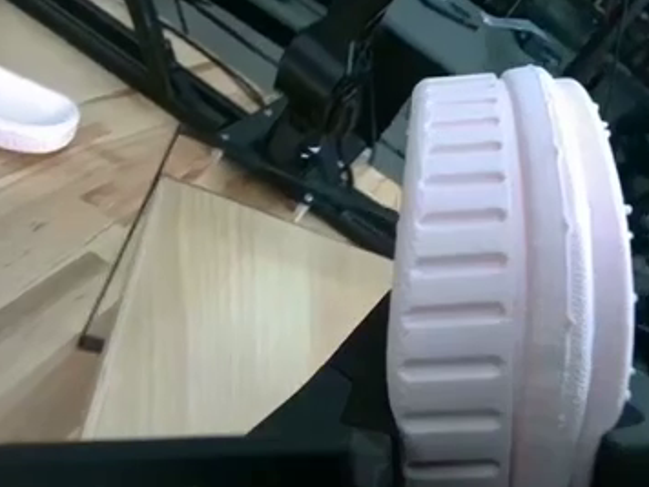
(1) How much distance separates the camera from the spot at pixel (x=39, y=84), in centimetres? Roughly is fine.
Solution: 54
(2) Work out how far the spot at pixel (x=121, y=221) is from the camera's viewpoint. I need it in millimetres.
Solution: 512
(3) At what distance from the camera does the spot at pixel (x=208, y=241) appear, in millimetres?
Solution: 317
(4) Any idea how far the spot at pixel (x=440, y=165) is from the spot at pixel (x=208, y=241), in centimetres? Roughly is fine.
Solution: 25
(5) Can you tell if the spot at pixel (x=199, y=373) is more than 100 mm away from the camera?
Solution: yes
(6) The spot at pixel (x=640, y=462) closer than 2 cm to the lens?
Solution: no
